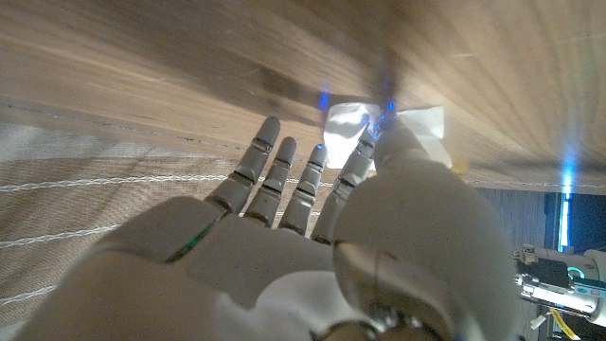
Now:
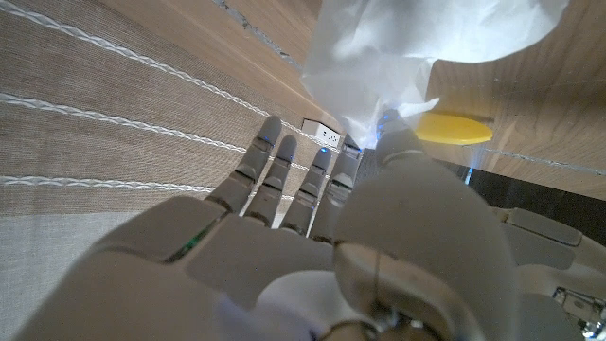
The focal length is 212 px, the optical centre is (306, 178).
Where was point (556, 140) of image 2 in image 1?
[499, 177]
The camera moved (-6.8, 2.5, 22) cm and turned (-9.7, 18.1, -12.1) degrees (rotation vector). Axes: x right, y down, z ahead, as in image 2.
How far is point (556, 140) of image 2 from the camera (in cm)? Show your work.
Match in image 1: (499, 177)
Lens distortion: small
Corrected for the turn = (499, 177) rotated by (9.7, -18.1, 12.1) degrees = (402, 171)
Disparity in x = 402 − 556 = -154 px
Pixels from centre = 402 − 306 = 96 px
Depth = (focal length × move right − pixels from centre × move ahead) / disparity = (212 × (-6.8) − 96 × 22) / (-154) = (-1441.6 − 2112) / (-154) = -3553.6 / (-154) = 23.1 cm
